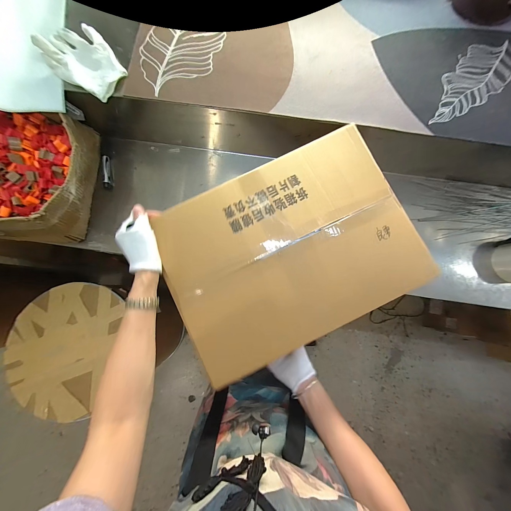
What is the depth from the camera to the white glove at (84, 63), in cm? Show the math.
Opposite edges: (35, 34), (105, 103)
True size across the line of sight ≈ 19.4 cm
Size in pixels = √((105 - 35)² + (103 - 34)²) = 98 px
Focal length ≈ 220 px
Distance from the camera = focal length · true size / size in pixels = 220 · 19.4 / 98 = 43.6 cm
